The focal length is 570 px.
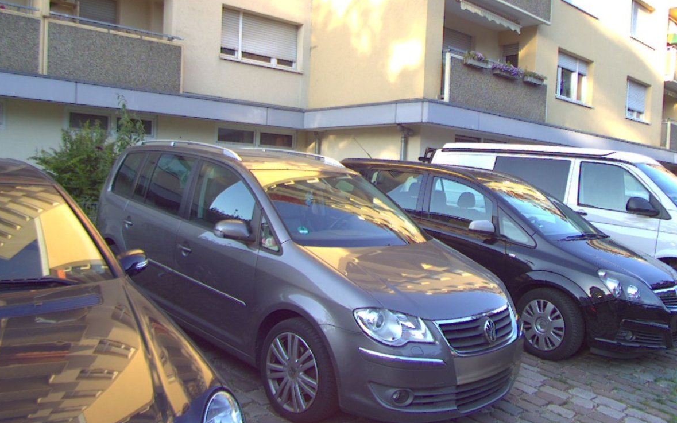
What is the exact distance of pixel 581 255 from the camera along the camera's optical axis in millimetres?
5150

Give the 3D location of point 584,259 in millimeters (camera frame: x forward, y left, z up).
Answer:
(5006, -2118, -394)

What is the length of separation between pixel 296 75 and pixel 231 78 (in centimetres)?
193

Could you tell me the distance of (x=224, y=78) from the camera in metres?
13.7

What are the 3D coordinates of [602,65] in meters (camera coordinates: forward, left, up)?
(18.46, -8.46, 4.50)

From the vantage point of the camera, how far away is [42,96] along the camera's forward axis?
10.5m

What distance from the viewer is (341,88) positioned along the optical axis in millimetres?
14375

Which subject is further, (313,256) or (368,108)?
(368,108)

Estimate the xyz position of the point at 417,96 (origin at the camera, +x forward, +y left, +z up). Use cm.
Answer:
(1243, -171, 241)

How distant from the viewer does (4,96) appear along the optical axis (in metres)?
10.8

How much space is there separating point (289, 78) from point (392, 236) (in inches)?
448

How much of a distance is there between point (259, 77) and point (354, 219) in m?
10.7

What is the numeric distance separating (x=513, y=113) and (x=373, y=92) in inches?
134

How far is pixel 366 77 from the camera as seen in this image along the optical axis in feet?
45.1

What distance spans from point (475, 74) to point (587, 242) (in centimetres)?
855

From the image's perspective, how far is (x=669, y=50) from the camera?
73.8 ft

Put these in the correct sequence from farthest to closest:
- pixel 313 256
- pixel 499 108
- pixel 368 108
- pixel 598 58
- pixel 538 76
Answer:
pixel 598 58 → pixel 538 76 → pixel 499 108 → pixel 368 108 → pixel 313 256

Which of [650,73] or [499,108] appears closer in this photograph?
[499,108]

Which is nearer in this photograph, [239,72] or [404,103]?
[404,103]

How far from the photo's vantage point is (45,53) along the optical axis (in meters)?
10.8

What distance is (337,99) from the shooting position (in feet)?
47.6

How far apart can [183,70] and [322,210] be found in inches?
352

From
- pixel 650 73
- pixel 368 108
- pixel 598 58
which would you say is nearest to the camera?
pixel 368 108
